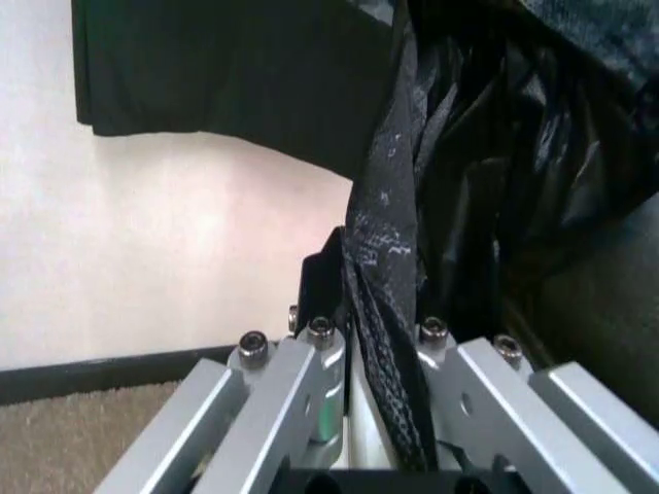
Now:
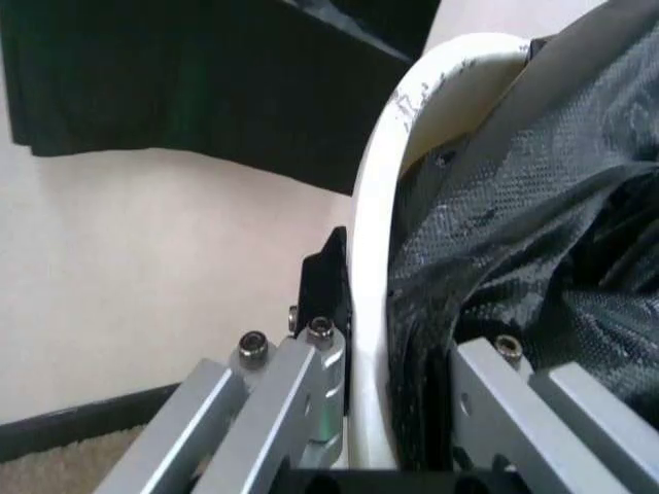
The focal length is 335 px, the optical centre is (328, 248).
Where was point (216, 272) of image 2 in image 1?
[248, 251]
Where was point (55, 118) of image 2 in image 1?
[116, 107]
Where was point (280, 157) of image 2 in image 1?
[318, 153]
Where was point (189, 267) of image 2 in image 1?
[224, 244]
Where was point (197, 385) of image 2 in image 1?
on the gripper
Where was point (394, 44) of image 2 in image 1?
hidden
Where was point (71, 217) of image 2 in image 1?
[121, 191]
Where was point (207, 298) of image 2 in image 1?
[238, 275]
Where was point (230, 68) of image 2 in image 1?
[277, 65]
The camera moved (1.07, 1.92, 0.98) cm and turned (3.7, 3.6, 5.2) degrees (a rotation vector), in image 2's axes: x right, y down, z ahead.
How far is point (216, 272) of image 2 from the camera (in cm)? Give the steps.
In image 1: (248, 251)
Lens distortion: small
Without the rotation = (248, 251) rotated by (-3.7, -3.6, -5.2) degrees = (227, 281)
Parallax in x = 227 − 216 = 11 px
Pixels from centre = 227 − 328 = -101 px
Depth = (focal length × move right − pixels from centre × move ahead) / parallax = (335 × 1.07 − (-101) × 0.98) / 11 = (358.45 − (-98.98)) / 11 = 457.43 / 11 = 41.6 cm
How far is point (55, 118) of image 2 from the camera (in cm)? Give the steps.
In image 1: (116, 107)
Lens distortion: small, but non-square pixels can throw off triangulation
Depth by eye ≈ 22.3 cm
